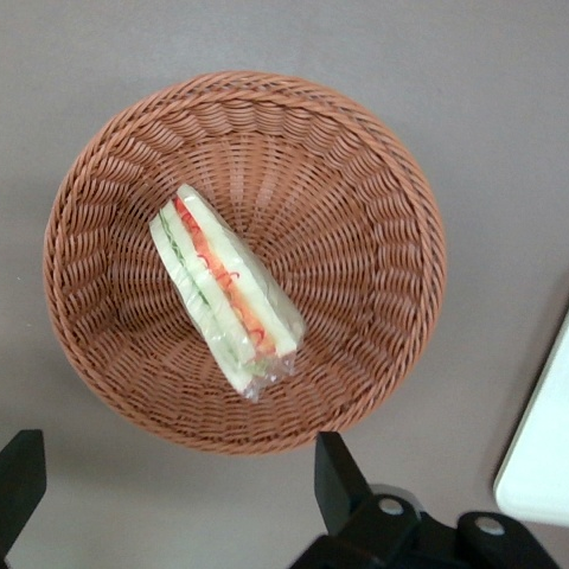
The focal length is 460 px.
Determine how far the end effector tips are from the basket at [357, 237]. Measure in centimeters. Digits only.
25.5
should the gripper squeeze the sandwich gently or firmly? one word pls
Gently
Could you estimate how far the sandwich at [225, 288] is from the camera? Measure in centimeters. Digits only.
29.6
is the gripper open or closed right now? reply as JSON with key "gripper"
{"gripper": "open"}
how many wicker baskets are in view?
There is one wicker basket.
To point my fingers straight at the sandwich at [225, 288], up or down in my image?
up
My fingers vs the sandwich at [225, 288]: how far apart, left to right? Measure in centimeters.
right by 1.8
